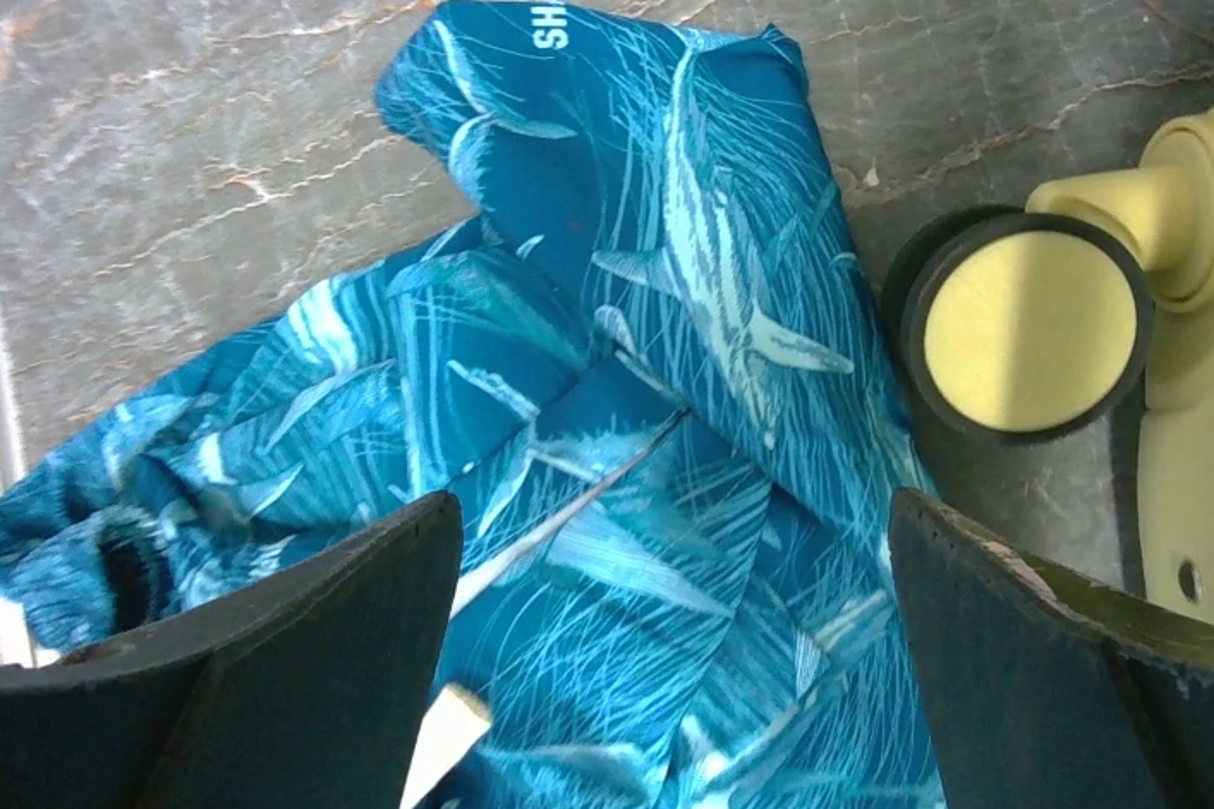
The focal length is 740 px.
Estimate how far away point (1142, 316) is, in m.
0.164
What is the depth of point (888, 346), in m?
0.203
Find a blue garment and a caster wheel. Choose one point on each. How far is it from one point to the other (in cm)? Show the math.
Blue garment: at (641, 301), depth ≈ 17.8 cm
Caster wheel: at (1020, 325), depth ≈ 16.8 cm
Difference in the image plane ≈ 8.7 cm
Depth difference = 17.8 - 16.8 = 1.0 cm
Distance = sqrt(difference in the image plane^2 + depth difference^2) = sqrt(8.7^2 + 1.0^2) = 8.8 cm
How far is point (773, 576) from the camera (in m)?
0.205
